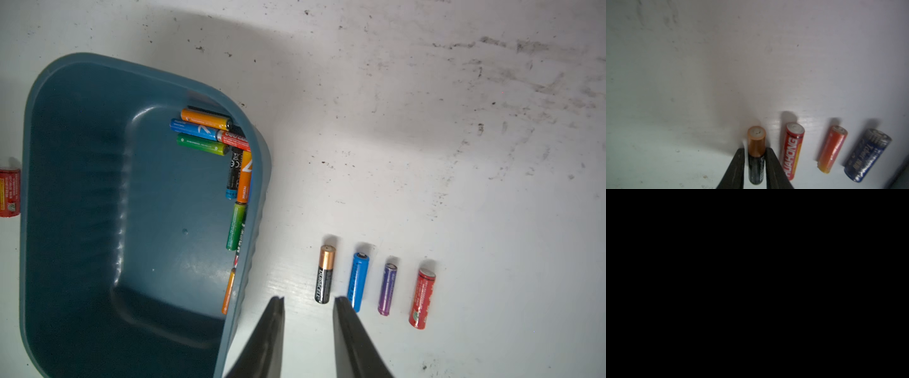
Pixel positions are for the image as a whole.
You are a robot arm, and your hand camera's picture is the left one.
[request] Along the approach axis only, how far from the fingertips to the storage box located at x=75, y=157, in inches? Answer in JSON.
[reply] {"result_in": 3}
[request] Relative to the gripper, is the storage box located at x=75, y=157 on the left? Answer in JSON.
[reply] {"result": true}
